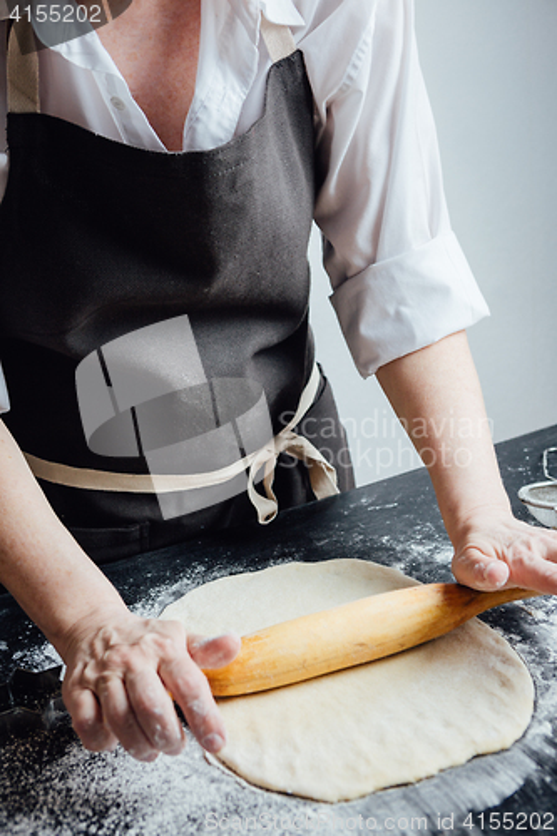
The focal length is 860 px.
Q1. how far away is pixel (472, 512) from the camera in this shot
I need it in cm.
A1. Its depth is about 75.3 centimeters.

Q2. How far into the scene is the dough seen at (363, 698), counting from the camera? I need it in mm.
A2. Roughly 656 millimeters.

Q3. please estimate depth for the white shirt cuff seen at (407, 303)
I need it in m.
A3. Depth: 0.832 meters.

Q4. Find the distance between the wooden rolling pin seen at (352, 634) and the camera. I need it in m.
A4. About 0.671 meters from the camera.

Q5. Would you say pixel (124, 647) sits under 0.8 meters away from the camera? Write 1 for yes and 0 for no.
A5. 1

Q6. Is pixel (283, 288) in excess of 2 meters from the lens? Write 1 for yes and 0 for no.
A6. 0

